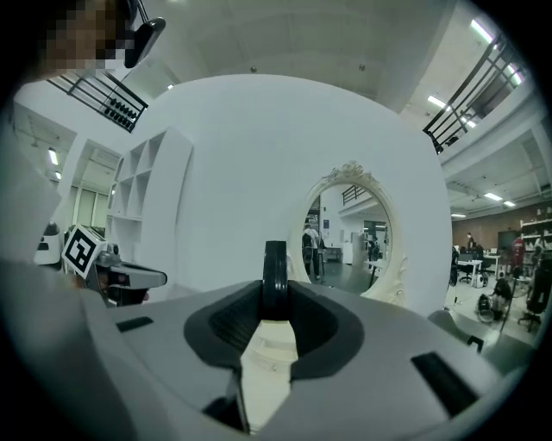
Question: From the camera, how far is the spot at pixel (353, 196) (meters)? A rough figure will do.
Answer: 0.60 m

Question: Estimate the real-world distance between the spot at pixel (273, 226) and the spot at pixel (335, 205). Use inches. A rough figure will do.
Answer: 13 in

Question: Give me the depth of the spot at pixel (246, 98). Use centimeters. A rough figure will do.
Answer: 86 cm

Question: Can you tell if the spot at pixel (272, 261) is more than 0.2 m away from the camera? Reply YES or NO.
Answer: NO

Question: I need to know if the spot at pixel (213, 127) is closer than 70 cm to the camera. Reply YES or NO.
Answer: NO

